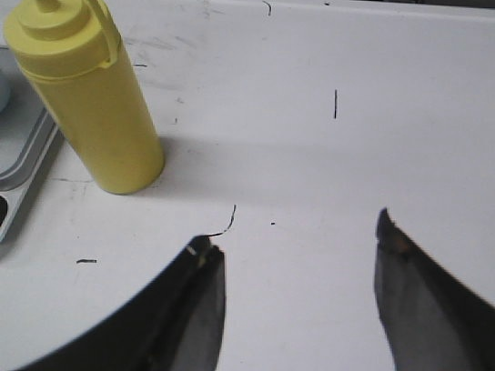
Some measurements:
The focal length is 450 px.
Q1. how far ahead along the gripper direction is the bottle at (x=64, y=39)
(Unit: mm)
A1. In the pointing direction, the distance still to close between the jaws and the bottle at (x=64, y=39) is 163 mm.

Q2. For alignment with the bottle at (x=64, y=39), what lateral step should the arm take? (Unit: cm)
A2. The lateral move that lines the hand up with the bottle at (x=64, y=39) is 13.2 cm to the left.

